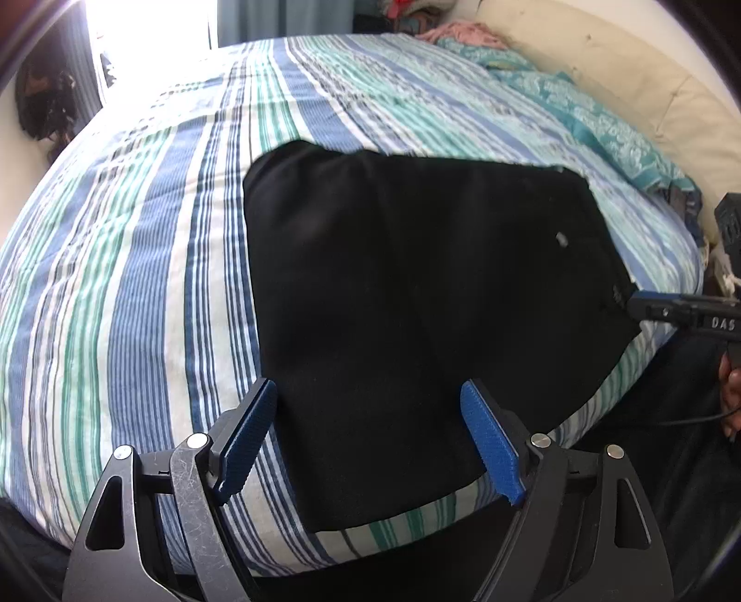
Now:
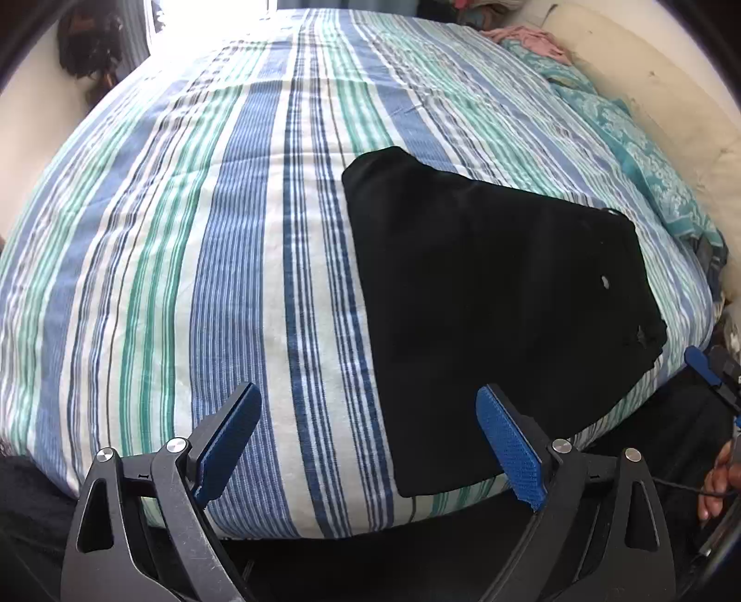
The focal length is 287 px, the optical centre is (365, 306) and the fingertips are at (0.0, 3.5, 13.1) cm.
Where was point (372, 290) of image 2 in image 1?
[262, 296]
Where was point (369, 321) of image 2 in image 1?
[258, 332]
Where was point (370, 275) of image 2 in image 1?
[261, 281]
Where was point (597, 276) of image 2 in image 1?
[551, 236]
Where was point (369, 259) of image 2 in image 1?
[260, 264]
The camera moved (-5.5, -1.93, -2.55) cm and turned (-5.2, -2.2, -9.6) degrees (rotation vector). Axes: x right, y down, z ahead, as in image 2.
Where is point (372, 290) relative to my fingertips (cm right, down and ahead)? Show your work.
Match in image 1: (262, 296)
Lens distortion: small
With the camera's turn undone = (262, 296) rotated by (5.2, 2.2, 9.6) degrees = (279, 254)
Shift in x = 279 - 372 = -93 px
Pixels from centre = 279 - 365 = -86 px
Depth = (focal length * move right - pixels from centre * move ahead) / shift = (287 * (-5.5) - (-86) * (-2.55)) / (-93) = (-1578.5 - 219.3) / (-93) = -1797.8 / (-93) = 19.3 cm
Right of the camera = (x - centre x) * depth / focal length = (372 - 365) * 19.3 / 287 = 0.5 cm
Down from the camera = (y - centre y) * depth / focal length = (290 - 306) * 19.3 / 287 = -1.1 cm
Offset = (right, down, depth) - fingertips = (0.5, -1.1, 19.3) - (0.0, 3.5, 13.1) = (0.5, -4.6, 6.2) cm
Would the fingertips close on that exact spot? no
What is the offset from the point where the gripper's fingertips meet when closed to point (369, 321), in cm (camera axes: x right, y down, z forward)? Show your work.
Match in image 1: (258, 332)
Lens distortion: small
With the camera's turn undone = (258, 332) rotated by (5.2, 2.2, 9.6) degrees = (270, 289)
Shift in x = 270 - 369 = -99 px
Pixels from centre = 270 - 365 = -95 px
Depth = (focal length * move right - pixels from centre * move ahead) / shift = (287 * (-5.5) - (-95) * (-2.55)) / (-99) = (-1578.5 - 242.25) / (-99) = -1820.75 / (-99) = 18.4 cm
Right of the camera = (x - centre x) * depth / focal length = (369 - 365) * 18.4 / 287 = 0.3 cm
Down from the camera = (y - centre y) * depth / focal length = (321 - 306) * 18.4 / 287 = 1.0 cm
Offset = (right, down, depth) - fingertips = (0.3, 1.0, 18.4) - (0.0, 3.5, 13.1) = (0.3, -2.5, 5.3) cm
Would the fingertips close on that exact spot? no
